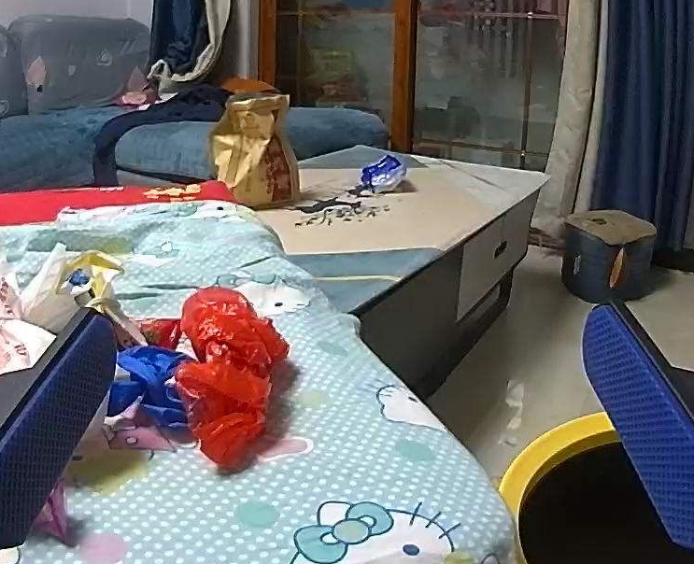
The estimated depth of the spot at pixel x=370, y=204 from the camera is 1.3 metres.
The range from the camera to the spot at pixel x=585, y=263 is 1.8 metres.
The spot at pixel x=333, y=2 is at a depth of 2.6 metres.
